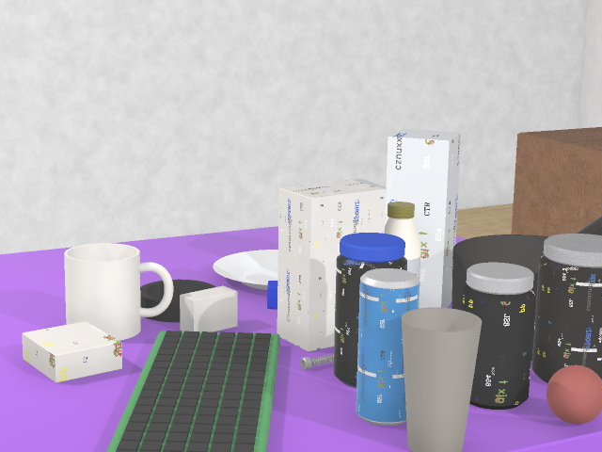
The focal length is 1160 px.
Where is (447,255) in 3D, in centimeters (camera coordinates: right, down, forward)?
(17.1, 3.5, 136.2)

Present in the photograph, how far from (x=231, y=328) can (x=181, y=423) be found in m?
0.310

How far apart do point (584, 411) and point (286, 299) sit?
35.8 cm

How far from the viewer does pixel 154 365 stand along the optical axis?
113.5 centimetres

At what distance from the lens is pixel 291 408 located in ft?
3.549

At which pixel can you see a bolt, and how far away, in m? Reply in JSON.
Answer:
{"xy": [317, 361], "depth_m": 1.185}

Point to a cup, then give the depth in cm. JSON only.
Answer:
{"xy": [438, 376], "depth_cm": 95.9}

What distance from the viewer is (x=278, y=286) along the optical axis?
1.266m

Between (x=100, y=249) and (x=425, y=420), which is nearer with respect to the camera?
(x=425, y=420)

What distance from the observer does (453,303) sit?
1283mm

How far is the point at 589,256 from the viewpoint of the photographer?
3.632 feet

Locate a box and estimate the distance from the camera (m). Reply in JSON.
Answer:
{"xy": [71, 351], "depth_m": 1.135}

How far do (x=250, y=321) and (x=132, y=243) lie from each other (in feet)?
1.292

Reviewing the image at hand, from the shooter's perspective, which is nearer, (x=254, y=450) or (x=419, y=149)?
(x=254, y=450)

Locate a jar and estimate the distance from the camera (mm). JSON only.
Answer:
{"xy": [581, 305], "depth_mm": 1115}

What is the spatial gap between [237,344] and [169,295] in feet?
0.380

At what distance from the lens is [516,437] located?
1.027 m

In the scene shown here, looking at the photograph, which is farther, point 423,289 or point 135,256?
point 423,289

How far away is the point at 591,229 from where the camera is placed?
53.76 inches

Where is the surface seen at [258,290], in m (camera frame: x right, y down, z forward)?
(-0.053, 0.080, 1.451)

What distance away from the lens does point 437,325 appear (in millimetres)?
1011
